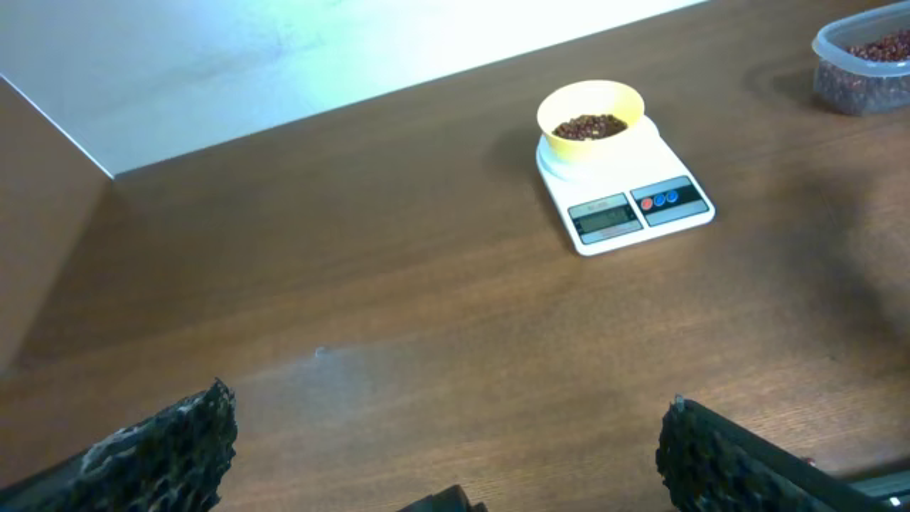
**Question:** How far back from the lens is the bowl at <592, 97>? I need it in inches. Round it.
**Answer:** Maybe 23 inches.

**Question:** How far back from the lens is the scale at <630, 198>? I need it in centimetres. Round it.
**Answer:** Roughly 52 centimetres from the viewpoint.

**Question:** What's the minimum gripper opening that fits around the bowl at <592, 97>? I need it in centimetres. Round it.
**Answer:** I'd put it at 12 centimetres.

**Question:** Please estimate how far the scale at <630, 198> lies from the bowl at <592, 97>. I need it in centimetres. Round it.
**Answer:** Roughly 15 centimetres.

